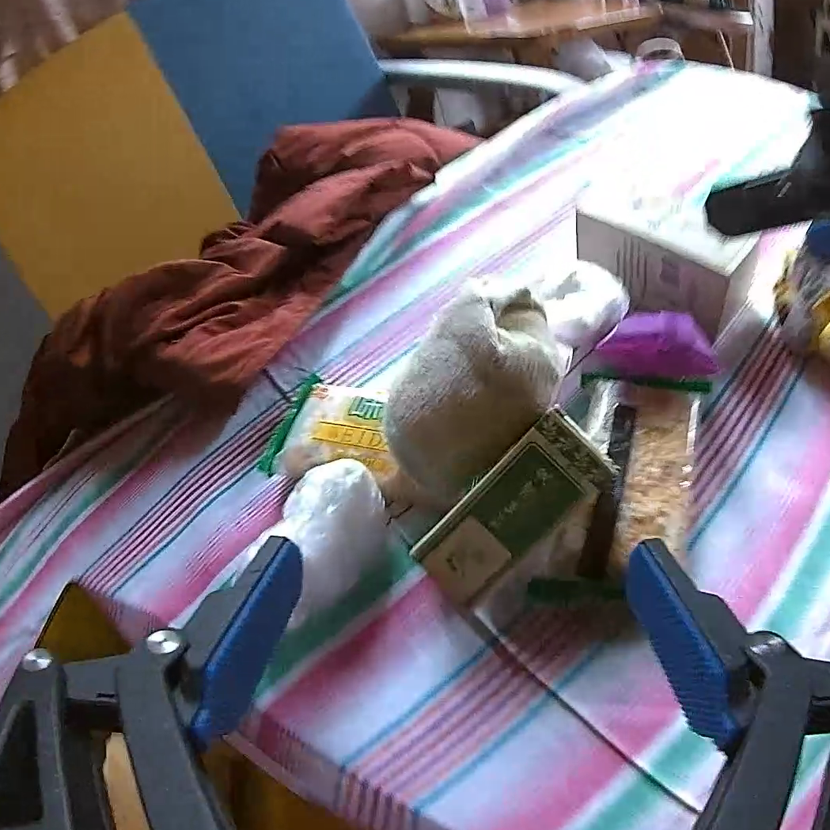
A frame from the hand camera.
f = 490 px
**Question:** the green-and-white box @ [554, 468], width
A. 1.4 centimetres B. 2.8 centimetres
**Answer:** B

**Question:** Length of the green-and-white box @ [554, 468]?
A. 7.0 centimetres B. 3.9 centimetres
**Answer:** A

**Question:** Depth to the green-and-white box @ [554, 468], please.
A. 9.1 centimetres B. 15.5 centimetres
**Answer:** B

